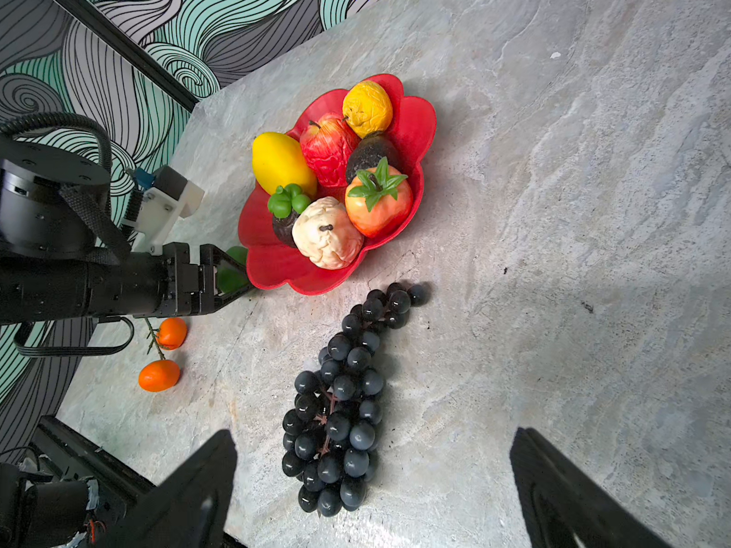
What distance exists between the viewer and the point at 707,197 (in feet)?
0.634

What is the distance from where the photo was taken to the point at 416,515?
21.9cm

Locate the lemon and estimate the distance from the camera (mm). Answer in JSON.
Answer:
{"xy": [279, 161], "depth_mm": 352}

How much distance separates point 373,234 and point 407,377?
0.379 feet

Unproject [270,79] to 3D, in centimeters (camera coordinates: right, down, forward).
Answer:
(-19.0, -36.6, 61.9)

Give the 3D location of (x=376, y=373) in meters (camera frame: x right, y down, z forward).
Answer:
(0.009, 0.072, 0.240)

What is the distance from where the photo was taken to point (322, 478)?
0.721ft

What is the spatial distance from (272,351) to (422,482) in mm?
201

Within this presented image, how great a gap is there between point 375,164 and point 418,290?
118 mm

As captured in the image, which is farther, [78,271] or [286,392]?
[286,392]

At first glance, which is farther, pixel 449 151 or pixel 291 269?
pixel 291 269

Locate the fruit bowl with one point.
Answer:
(287, 277)

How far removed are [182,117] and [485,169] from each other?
85.9 cm

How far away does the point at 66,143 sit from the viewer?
25.21 inches

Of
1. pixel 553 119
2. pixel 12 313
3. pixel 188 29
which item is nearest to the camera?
pixel 12 313

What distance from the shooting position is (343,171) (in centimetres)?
34.6

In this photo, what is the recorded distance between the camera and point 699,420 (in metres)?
0.163

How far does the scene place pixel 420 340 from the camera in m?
0.262

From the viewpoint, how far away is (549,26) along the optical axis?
12.05 inches
